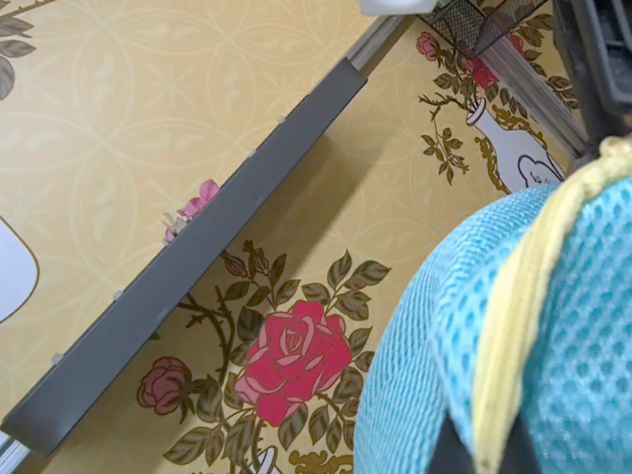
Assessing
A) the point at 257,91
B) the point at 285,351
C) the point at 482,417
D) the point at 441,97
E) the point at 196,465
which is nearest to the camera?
the point at 482,417

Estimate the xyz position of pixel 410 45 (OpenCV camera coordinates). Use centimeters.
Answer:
(14.7, -28.5, 82.5)

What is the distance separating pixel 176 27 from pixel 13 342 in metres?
0.346

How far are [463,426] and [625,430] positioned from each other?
0.085 ft

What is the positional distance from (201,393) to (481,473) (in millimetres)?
581

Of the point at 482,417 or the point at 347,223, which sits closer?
the point at 482,417

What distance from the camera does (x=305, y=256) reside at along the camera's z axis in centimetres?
70.1

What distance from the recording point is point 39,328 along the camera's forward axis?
1.966 ft

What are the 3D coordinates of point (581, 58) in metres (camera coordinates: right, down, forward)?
(0.069, -0.043, 0.126)

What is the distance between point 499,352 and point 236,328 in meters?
0.590

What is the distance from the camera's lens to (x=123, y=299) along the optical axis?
46.8cm

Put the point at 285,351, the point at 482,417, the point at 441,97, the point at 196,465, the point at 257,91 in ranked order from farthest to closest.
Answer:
1. the point at 441,97
2. the point at 257,91
3. the point at 285,351
4. the point at 196,465
5. the point at 482,417

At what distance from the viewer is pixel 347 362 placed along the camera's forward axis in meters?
0.694

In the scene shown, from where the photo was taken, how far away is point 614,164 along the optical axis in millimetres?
92

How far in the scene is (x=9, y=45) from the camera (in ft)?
2.068

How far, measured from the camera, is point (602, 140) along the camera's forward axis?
0.111 m

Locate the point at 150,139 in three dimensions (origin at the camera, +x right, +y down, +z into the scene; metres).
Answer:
(-0.174, -0.107, 0.662)

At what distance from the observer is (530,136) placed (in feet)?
2.896

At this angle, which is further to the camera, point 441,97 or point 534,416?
point 441,97

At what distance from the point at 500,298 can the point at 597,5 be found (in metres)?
0.071

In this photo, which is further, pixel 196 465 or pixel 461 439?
pixel 196 465

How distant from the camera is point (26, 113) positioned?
62.6 centimetres
